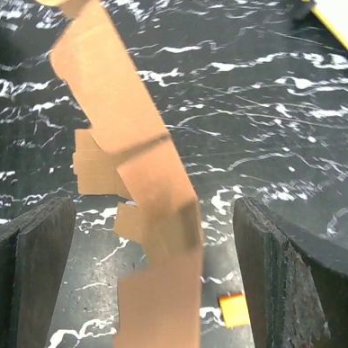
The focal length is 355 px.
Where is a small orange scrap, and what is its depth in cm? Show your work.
Pixel: (235, 309)
Endpoints: (230, 294), (237, 326)
Size in pixels = √((237 − 230)² + (326 − 294)²) = 33 px
Actual size ≈ 3.4 cm
Distance from the camera = focal length × actual size ÷ size in pixels = 355 × 3.4 ÷ 33 = 36.6 cm
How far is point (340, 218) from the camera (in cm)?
42.9
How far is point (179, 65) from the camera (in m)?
0.503
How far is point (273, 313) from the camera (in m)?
0.094
